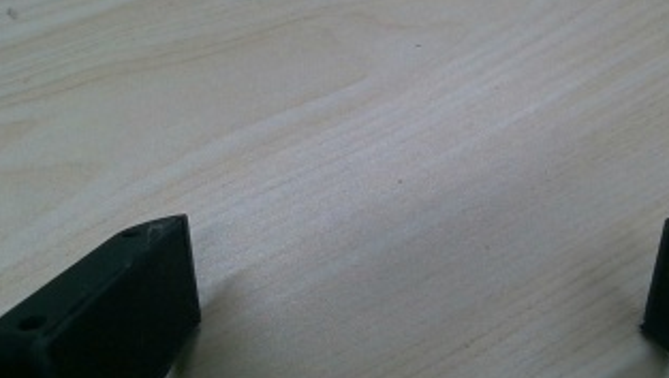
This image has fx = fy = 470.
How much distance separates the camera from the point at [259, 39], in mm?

139 mm.

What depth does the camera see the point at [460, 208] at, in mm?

106 mm.

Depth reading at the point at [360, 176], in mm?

113 mm.

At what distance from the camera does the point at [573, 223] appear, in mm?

102 mm.

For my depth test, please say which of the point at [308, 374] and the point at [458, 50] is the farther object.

The point at [458, 50].

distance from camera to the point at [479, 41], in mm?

131 mm.

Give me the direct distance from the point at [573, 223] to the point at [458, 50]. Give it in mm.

59 mm.

